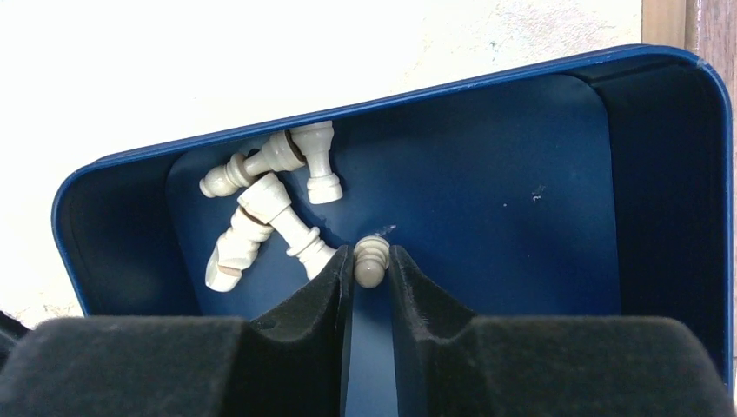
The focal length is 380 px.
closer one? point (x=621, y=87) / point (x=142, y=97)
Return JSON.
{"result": "point (x=621, y=87)"}
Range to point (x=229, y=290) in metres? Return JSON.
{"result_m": 0.170}
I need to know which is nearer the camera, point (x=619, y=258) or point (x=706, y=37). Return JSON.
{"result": "point (x=706, y=37)"}
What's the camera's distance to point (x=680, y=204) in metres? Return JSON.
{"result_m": 0.112}
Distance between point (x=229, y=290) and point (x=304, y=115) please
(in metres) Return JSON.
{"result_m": 0.106}
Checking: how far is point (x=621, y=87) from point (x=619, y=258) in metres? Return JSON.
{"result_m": 0.069}
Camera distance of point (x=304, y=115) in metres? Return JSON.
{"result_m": 0.096}
